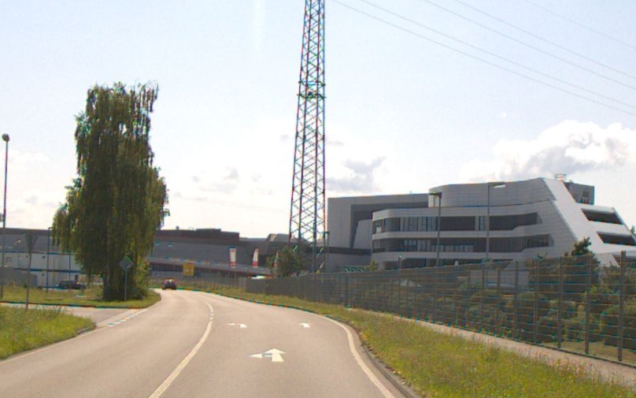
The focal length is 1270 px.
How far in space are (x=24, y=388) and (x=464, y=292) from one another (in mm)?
26643

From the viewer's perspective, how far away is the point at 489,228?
6853cm

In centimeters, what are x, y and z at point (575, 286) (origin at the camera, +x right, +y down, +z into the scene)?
(588, 190, 2891)

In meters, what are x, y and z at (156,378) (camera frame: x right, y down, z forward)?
(-2.57, 2.73, 20.11)

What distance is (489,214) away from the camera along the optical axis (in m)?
68.5

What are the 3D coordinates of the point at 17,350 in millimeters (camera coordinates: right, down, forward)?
(-6360, 3052, 26801)

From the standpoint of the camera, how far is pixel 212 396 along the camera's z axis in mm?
17282

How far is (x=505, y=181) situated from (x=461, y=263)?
2561cm

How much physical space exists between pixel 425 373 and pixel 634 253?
738cm

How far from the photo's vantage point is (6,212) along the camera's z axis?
6616 centimetres

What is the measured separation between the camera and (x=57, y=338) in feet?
104

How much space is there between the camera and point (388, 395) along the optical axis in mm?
17764

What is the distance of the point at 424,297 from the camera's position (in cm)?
5271

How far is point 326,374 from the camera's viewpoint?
21.5 metres

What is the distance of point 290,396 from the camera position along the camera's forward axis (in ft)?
57.5

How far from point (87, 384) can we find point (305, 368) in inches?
201
